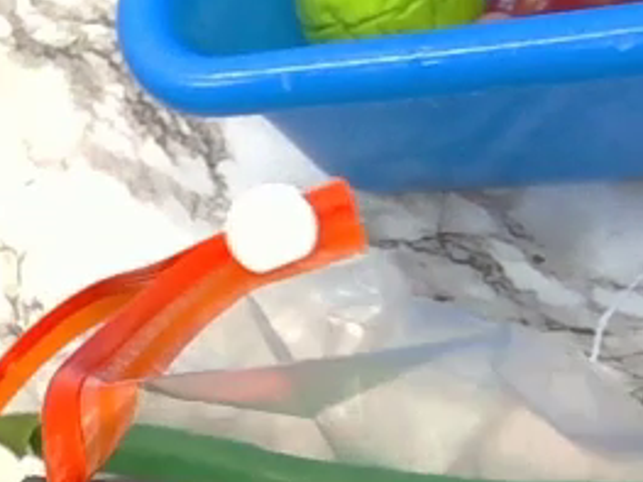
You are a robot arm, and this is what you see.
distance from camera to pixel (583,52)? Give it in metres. Around 0.285 metres.
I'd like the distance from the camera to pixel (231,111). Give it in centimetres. Maybe 31.8 centimetres.
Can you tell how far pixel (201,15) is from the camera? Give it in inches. Roughly 14.1 inches from the viewpoint.
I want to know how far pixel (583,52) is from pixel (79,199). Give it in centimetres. Around 26.3 centimetres.
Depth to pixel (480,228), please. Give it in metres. Roughly 0.412 metres from the viewpoint.
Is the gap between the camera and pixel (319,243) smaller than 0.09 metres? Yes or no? No
